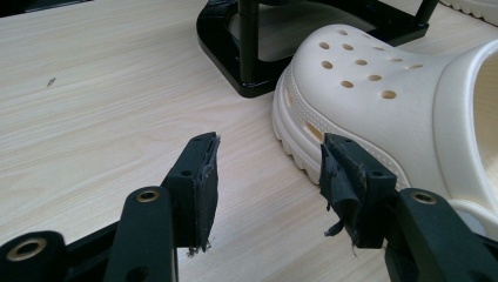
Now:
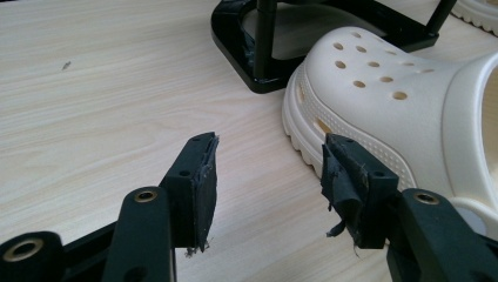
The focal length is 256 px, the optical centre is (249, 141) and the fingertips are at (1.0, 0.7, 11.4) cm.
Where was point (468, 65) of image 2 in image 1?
[457, 59]
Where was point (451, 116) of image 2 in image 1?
[442, 115]
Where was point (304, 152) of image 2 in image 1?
[296, 156]
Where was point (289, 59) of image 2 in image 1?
[277, 60]
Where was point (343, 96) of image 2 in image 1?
[331, 98]
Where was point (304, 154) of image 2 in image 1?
[296, 159]
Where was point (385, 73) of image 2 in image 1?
[373, 71]
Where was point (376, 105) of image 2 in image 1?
[365, 105]
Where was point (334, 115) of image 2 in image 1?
[323, 118]
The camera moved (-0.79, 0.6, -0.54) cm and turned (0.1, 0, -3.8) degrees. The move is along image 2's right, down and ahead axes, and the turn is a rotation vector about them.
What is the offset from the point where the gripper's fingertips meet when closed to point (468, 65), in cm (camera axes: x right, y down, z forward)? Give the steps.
Same point in image 1: (457, 59)
Lens distortion: small
With the camera's turn undone = (457, 59) rotated by (-0.1, 0, 3.8) degrees = (462, 73)
Shift in y = 73 - 65 = 8 px, too small to triangulate
Depth by eye ≈ 13.2 cm
Right of the camera ≈ 11.5 cm
Down from the camera ≈ -3.9 cm
From the fingertips = (right, down, depth) - fingertips = (11.5, -3.9, 13.2) - (1.0, 0.7, 11.4) = (10.5, -4.6, 1.8) cm
Would the fingertips close on that exact spot? no
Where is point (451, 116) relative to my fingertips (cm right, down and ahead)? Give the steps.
Same point in image 1: (442, 115)
Lens distortion: small
With the camera's turn undone = (442, 115) rotated by (-0.1, 0, 3.8) degrees = (443, 128)
Shift in y = 128 - 116 = 12 px
Pixels from centre = 128 - 141 = -13 px
Depth = (focal length · move down - pixels from centre · move ahead) / shift = (256 · 0.6 - (-13) · (-0.54)) / 12 = (153.6 - 7.02) / 12 = 146.58 / 12 = 12.2 cm
Right of the camera ≈ 9.8 cm
Down from the camera ≈ -1.2 cm
From the fingertips = (right, down, depth) - fingertips = (9.8, -1.2, 12.2) - (1.0, 0.7, 11.4) = (8.8, -1.9, 0.8) cm
Would the fingertips close on that exact spot? no
